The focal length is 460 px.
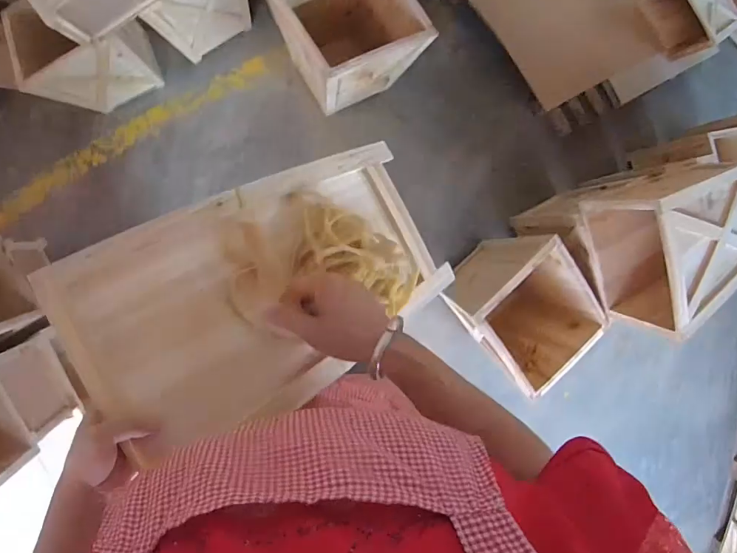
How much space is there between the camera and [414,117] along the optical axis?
1245mm

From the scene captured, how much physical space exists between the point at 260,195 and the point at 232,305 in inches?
4.95

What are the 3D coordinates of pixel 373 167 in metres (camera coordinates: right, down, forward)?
(0.010, -0.138, 0.572)

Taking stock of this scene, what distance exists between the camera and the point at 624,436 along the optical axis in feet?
4.86

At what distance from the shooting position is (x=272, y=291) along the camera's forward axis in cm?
46.3

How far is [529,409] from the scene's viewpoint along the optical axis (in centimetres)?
147.3

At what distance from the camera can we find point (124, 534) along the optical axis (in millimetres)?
189

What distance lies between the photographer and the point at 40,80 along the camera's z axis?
29.46 inches

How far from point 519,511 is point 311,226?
358 millimetres

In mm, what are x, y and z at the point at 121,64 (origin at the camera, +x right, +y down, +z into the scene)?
(-549, -532, 891)

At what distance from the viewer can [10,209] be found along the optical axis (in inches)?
43.41

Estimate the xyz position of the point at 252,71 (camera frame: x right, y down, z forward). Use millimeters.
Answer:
(-294, -589, 1173)

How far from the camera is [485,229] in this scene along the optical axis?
1.32m

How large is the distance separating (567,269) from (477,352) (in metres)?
0.51

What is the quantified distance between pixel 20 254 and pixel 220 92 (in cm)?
70.4

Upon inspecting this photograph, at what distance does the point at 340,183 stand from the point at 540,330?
0.73m

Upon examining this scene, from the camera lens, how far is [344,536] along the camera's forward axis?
19.8cm
